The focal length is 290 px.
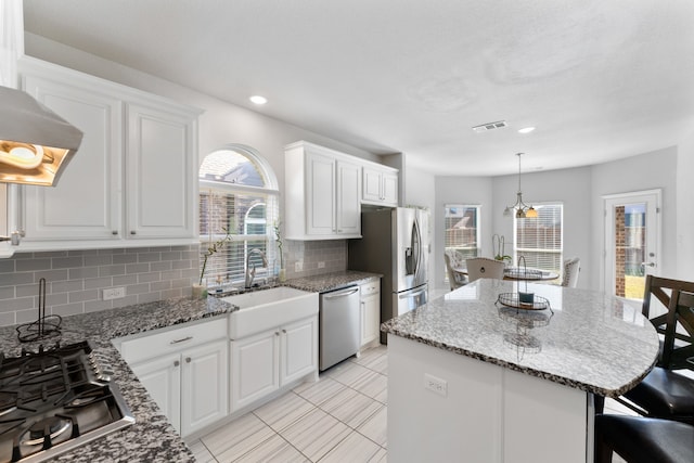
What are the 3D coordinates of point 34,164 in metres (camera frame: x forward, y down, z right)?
(1.30, -0.30, -1.39)

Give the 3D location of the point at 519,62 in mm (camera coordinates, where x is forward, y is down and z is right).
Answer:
(2080, -1205, 1232)

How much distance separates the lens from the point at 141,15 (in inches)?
66.5

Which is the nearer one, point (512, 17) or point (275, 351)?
point (512, 17)

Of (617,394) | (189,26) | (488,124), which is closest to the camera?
(617,394)

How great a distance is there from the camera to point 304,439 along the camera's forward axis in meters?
2.12

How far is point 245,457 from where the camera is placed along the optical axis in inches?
77.0

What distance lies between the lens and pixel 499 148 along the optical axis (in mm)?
4336

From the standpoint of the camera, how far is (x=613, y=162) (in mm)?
5164

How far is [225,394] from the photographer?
7.09 ft

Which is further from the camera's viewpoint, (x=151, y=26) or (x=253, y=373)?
(x=253, y=373)

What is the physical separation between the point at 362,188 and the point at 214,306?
2.38 m

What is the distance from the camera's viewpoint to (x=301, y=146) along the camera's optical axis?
3145 millimetres

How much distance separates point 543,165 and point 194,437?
6514 mm

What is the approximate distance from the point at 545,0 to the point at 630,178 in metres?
4.99

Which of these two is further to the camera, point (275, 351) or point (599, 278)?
point (599, 278)

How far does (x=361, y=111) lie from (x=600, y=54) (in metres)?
1.86

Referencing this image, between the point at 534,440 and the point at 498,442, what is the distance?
0.46ft

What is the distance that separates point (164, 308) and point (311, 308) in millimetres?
1208

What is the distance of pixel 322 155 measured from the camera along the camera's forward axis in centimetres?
336

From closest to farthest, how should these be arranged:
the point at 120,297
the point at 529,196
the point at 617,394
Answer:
the point at 617,394 → the point at 120,297 → the point at 529,196

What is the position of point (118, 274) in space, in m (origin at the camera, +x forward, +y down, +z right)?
(2.16, 0.32, -1.69)

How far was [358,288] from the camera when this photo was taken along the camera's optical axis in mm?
3379
